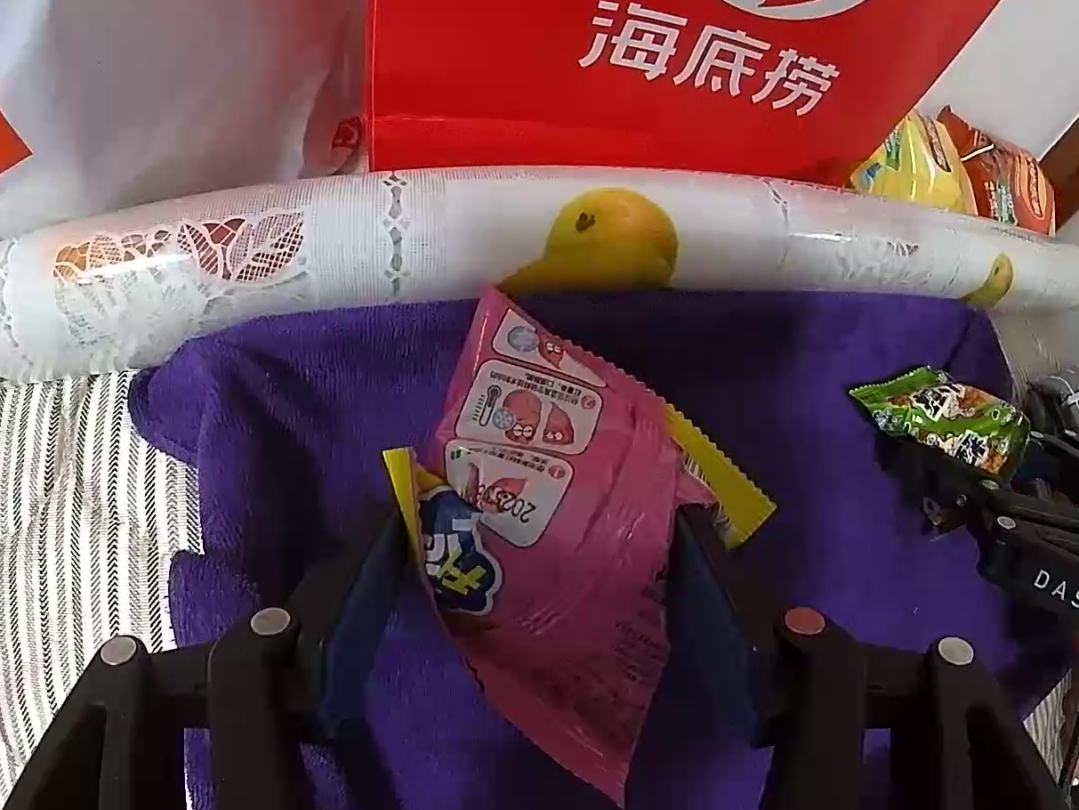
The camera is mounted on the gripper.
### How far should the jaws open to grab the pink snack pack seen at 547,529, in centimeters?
5.1 centimeters

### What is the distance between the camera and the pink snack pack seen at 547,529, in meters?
0.101 meters

